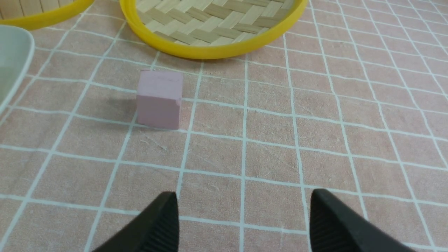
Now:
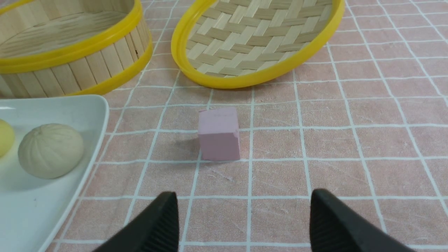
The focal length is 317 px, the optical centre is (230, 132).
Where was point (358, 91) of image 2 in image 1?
[304, 82]
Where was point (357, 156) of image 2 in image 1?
[293, 144]
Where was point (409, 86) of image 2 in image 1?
[350, 86]
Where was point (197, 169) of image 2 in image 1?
[129, 132]
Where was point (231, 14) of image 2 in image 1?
out of view
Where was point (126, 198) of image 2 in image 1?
[41, 152]
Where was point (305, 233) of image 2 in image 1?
[232, 211]
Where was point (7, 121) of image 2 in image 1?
out of view
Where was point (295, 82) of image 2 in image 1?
[247, 61]
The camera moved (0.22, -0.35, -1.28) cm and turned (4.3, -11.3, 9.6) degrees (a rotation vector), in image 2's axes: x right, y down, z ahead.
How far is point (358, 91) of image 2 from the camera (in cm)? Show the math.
In image 1: (304, 82)
Lens distortion: small
With the camera's turn undone = (304, 82) rotated by (-4.3, 11.3, -9.6) degrees = (364, 86)
Shift in x = 364 - 358 = 6 px, too small to triangulate
Estimated depth ~ 34.1 cm
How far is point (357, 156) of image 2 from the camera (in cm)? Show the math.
In image 1: (293, 144)
Lens distortion: small
With the camera's turn undone = (293, 144) rotated by (-4.3, 11.3, -9.6) degrees = (365, 152)
Shift in x = 365 - 357 = 8 px, too small to triangulate
Estimated depth ~ 27.8 cm
